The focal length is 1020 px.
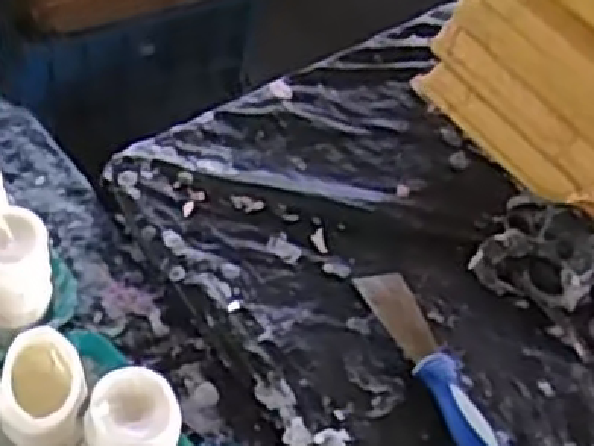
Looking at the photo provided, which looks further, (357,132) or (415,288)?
(357,132)

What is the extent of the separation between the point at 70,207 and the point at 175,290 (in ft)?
0.47

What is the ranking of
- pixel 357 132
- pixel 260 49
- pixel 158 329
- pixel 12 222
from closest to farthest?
pixel 12 222 → pixel 158 329 → pixel 357 132 → pixel 260 49

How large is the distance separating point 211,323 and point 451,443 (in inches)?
8.00

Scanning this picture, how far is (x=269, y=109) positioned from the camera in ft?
3.13

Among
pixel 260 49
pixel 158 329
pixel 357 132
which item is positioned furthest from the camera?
pixel 260 49

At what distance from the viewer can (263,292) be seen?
836mm

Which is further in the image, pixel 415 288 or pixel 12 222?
pixel 415 288

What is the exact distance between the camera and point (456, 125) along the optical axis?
3.261 ft

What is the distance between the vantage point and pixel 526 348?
85.7 cm

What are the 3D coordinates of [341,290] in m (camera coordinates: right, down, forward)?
(0.036, 0.056, 0.853)

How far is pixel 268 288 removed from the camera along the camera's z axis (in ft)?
2.75

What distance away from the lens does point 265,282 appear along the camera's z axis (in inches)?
33.09

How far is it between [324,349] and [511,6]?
313 mm

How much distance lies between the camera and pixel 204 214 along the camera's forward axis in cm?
86.6

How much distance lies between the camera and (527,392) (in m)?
0.83

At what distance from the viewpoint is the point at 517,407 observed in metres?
0.82

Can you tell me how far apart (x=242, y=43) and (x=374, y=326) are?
1.07 meters

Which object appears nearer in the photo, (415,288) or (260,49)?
(415,288)

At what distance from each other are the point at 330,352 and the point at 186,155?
224 millimetres

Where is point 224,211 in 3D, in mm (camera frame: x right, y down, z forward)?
(-63, -10, 875)

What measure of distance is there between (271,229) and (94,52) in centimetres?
89.0

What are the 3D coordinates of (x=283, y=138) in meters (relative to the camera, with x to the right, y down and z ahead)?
(-0.013, -0.077, 0.945)
